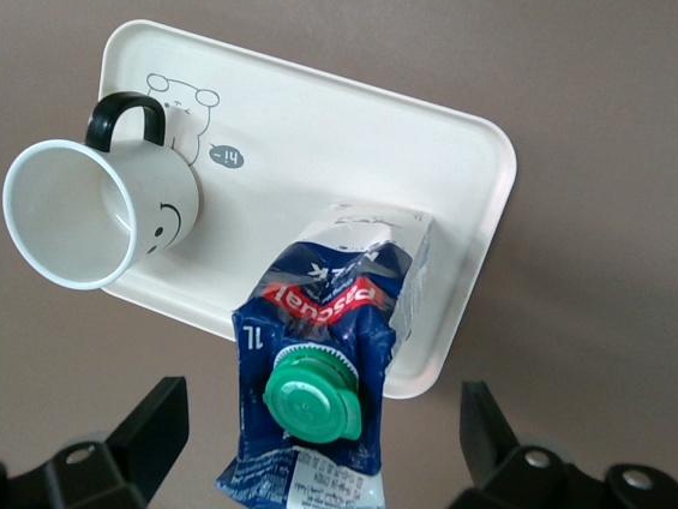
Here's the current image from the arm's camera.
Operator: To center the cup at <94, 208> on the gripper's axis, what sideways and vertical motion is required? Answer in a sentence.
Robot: Lining up the fingers on the cup at <94, 208> means moving them 193 mm left and 48 mm up.
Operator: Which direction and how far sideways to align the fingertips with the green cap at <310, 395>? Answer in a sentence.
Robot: Taken left-right from the claw, the green cap at <310, 395> is located 5 mm left.
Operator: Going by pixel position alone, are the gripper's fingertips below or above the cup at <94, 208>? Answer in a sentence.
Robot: The gripper's fingertips appear below the cup at <94, 208> in the camera image.
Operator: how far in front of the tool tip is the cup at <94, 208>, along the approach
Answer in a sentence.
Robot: Measured along the approach axis, the fingertips are short of the cup at <94, 208> by 202 mm.
